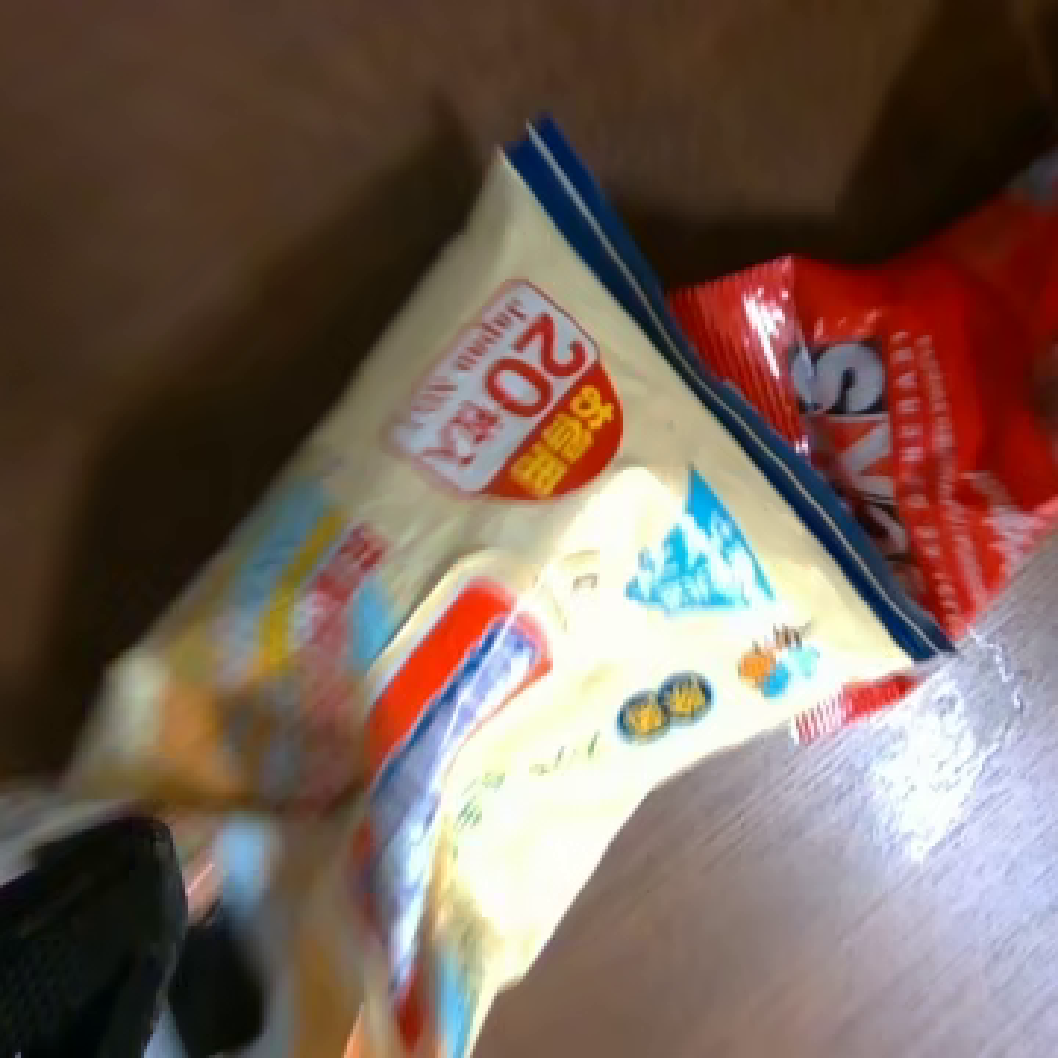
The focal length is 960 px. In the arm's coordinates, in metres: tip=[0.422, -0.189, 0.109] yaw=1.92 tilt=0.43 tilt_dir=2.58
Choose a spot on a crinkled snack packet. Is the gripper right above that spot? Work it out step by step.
Crinkled snack packet: at (545, 586)
Spot straight below the gripper: (499, 672)
Error right in the picture ~ 0.008 m
Error up in the picture ~ 0.014 m
Picture right, in the arm's axes = (cos(yaw), sin(yaw)) = (cos(1.92), sin(1.92)) = (-0.342, 0.940)
Picture up, in the arm's axes = (-sin(yaw), cos(yaw)) = (-0.940, -0.342)
Move = error right * picture right + error up * picture up = 0.008 * (-0.342, 0.940) + 0.014 * (-0.940, -0.342) = (-0.016, 0.003) m
New position = tip + move = (0.422, -0.189) + (-0.016, 0.003) = (0.406, -0.186) m
Length of the move = sqrt((-0.016)**2 + 0.003**2) = 0.016 m
Lined up (within 0.02 m)? 0.016 < 0.02, so yes
